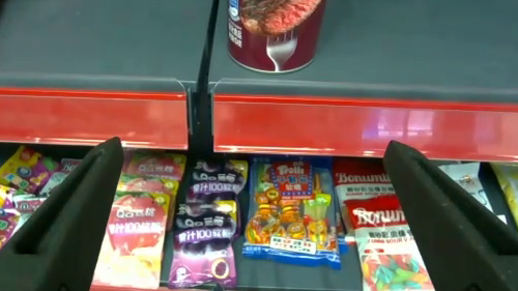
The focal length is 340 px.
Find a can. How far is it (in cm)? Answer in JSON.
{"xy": [276, 0], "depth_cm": 20.2}
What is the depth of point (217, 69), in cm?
24.5
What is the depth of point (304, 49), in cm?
23.1
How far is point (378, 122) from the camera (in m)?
0.230
